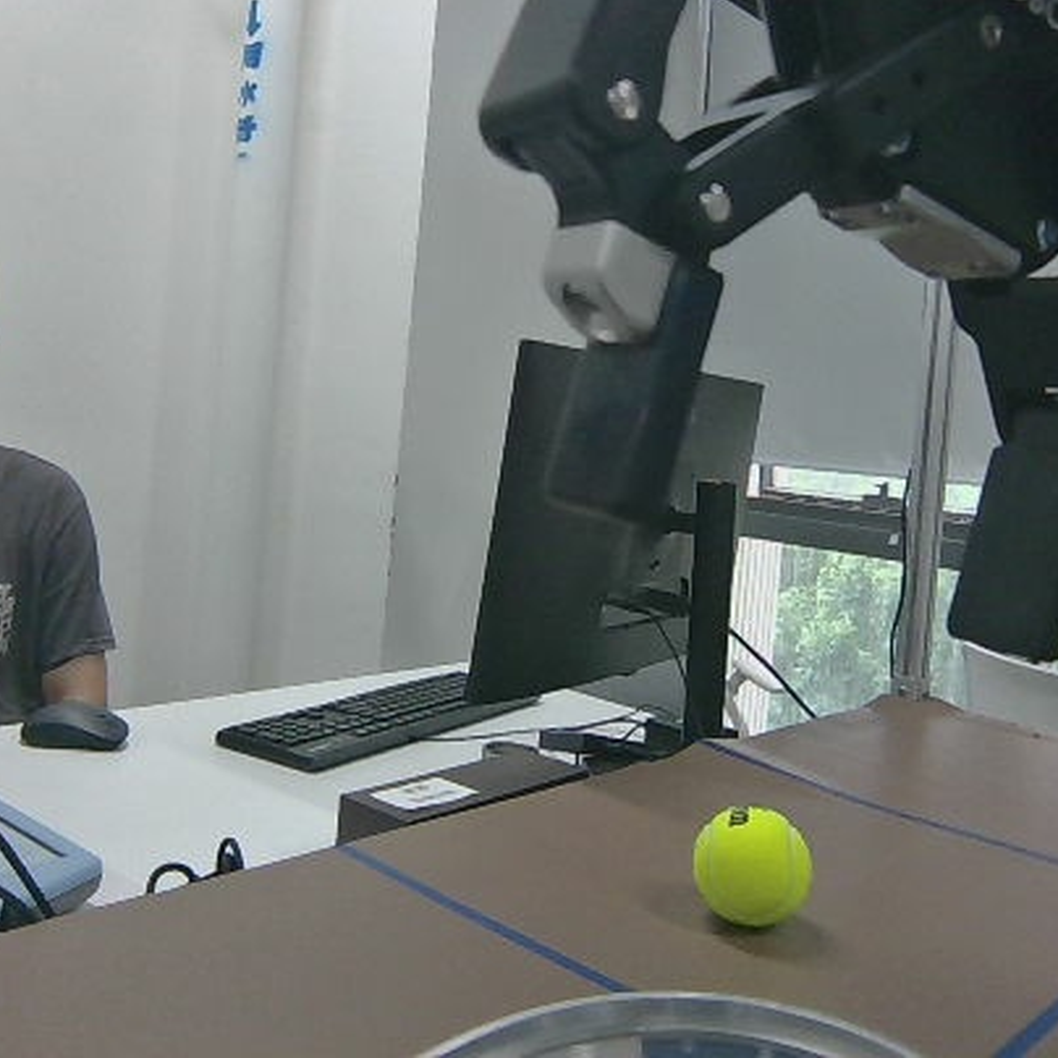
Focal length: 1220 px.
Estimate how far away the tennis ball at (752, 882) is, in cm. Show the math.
Physical size ≈ 6.4 cm
Opposite edges: (752, 807), (752, 925)
Apparent size = 925 − 807 = 118 px
Depth = focal length × physical size ÷ apparent size = 1220 × 6.4 ÷ 118 = 66.2 cm
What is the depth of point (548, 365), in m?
1.05
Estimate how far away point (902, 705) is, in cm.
129.6
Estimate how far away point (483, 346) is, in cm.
255.7
